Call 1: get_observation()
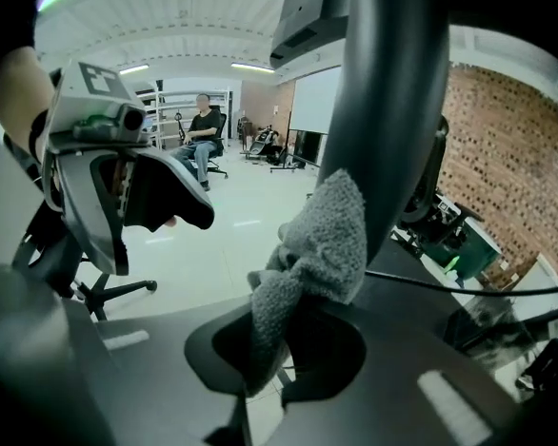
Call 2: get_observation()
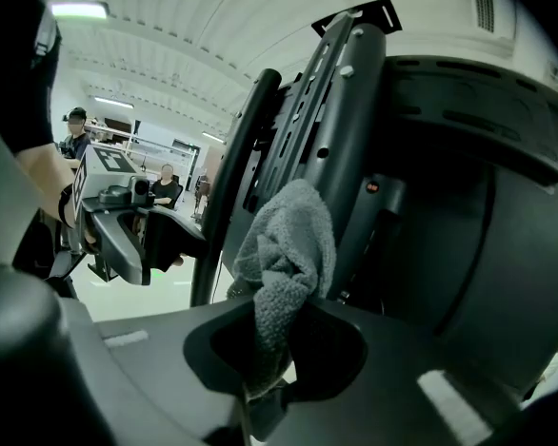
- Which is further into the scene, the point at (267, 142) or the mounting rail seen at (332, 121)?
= point at (267, 142)
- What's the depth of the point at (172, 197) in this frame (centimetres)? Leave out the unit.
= 194.6
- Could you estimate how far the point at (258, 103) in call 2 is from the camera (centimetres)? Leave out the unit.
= 22.7
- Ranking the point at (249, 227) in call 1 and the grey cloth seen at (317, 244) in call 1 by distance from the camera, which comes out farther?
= point at (249, 227) in call 1
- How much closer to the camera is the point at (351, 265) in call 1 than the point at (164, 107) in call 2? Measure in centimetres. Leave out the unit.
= 259.7
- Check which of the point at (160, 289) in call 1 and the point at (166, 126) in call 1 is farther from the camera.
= point at (166, 126) in call 1
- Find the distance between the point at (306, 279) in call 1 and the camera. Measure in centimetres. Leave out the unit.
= 8.8
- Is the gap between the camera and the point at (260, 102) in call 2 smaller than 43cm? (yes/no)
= yes
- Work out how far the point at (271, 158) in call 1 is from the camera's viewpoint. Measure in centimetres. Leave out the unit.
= 346.4
